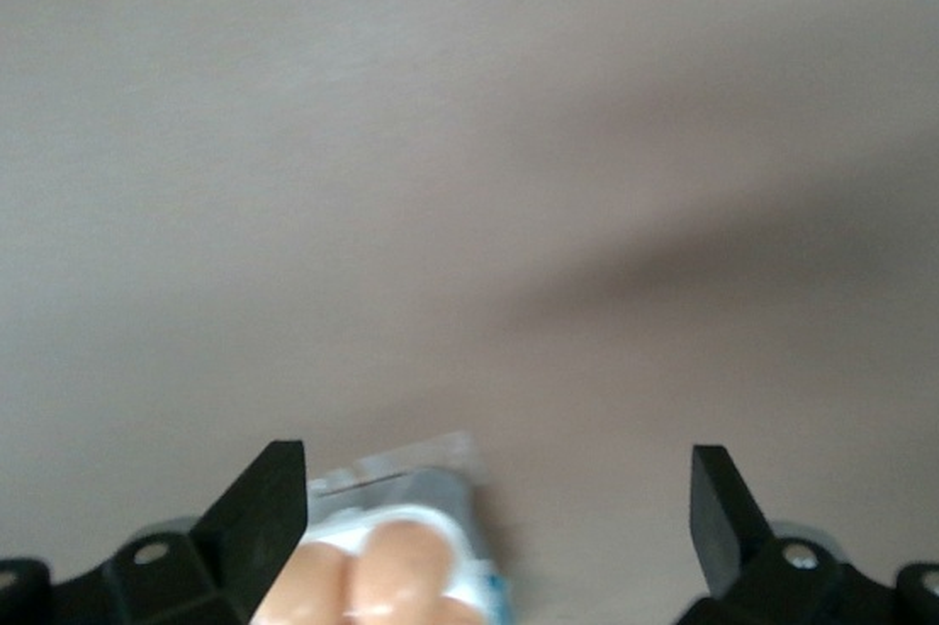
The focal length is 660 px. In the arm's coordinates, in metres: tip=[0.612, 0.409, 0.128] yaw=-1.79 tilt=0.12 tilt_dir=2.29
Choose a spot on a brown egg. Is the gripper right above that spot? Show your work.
Brown egg: pixel (398, 578)
Going straight down, the gripper lands at: (541, 293)
Offset right in the picture: about -0.058 m
Offset up in the picture: about -0.109 m
Picture right, in the arm's axes = (cos(yaw), sin(yaw)) = (cos(-1.79), sin(-1.79)) = (-0.217, -0.976)
Picture up, in the arm's axes = (-sin(yaw), cos(yaw)) = (0.976, -0.217)
Move = offset right * picture right + offset up * picture up = -0.058 * (-0.217, -0.976) + (-0.109) * (0.976, -0.217) = (-0.094, 0.080) m
Target = tip + move = (0.612, 0.409) + (-0.094, 0.080) = (0.518, 0.489) m
Length of the move = sqrt((-0.094)^2 + 0.080^2) = 0.123 m
Lined up (within 0.02 m)? 0.123 >= 0.02, so no
